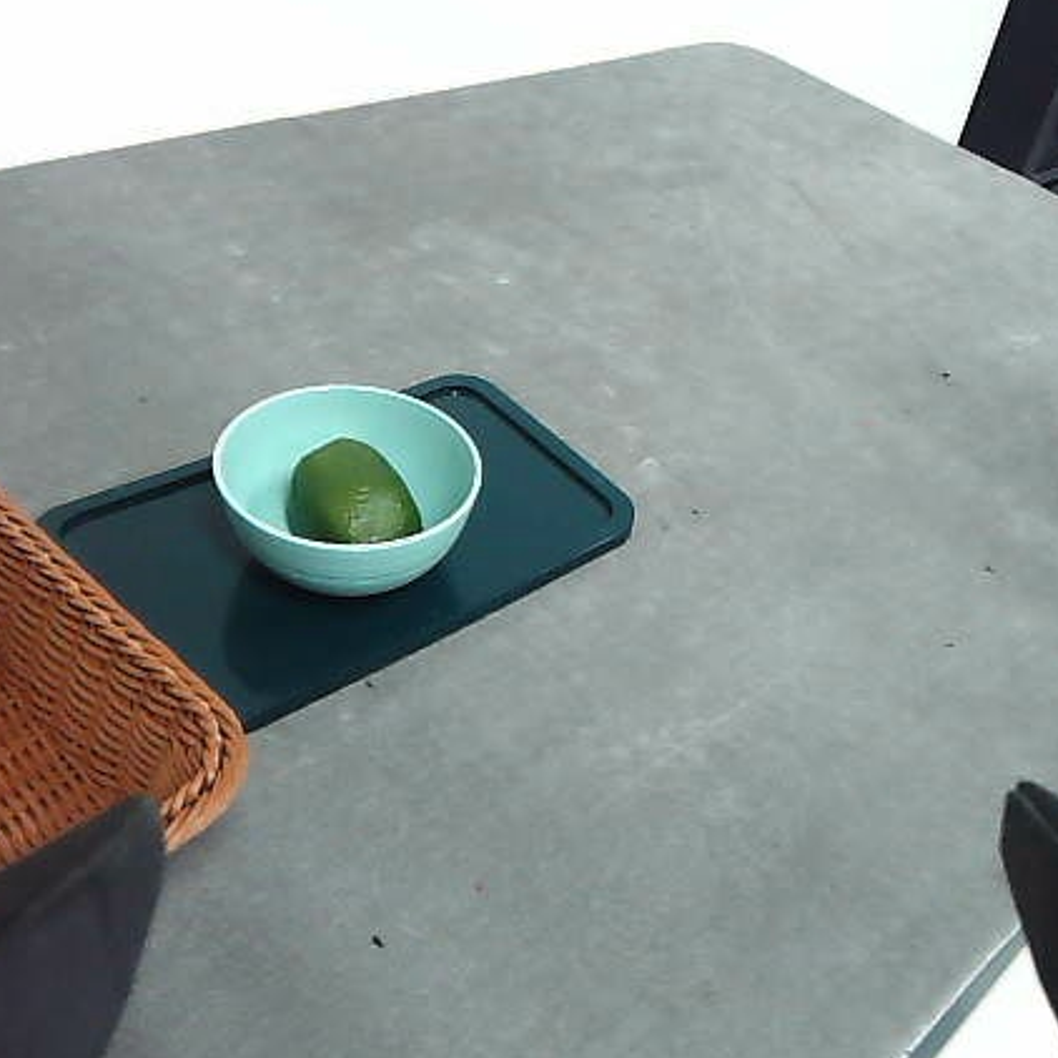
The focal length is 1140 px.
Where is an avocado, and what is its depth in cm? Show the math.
Position in the image: (357, 495)
Edges: (289, 491), (409, 491)
Apparent size = 409 − 289 = 120 px
Actual size ≈ 5.7 cm
Distance from the camera = focal length × actual size ÷ apparent size = 1140 × 5.7 ÷ 120 = 54.1 cm
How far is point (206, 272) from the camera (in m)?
0.738
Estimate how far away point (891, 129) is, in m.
1.112
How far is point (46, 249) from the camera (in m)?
0.726
